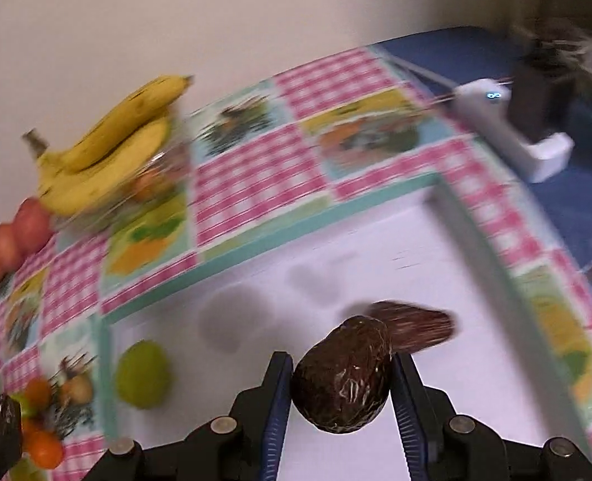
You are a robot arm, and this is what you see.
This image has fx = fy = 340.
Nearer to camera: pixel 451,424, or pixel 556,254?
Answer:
pixel 451,424
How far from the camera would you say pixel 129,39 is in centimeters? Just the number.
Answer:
33.7
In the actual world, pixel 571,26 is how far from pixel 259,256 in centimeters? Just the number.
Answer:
51.9
